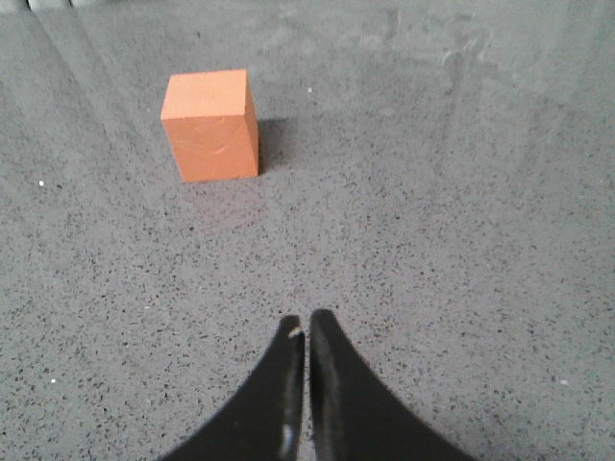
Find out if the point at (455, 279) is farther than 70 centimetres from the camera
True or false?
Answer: false
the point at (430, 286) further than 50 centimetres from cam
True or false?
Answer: false
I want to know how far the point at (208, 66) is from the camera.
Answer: Its depth is about 49.8 centimetres.
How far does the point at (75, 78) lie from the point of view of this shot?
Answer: Around 49.8 centimetres.
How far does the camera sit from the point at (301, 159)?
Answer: Close to 38.9 centimetres.
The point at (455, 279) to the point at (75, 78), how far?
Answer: Around 43.0 centimetres.
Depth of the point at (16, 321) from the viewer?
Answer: I'd say 30.1 centimetres.
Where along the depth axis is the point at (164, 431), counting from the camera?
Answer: Roughly 25.0 centimetres from the viewpoint.
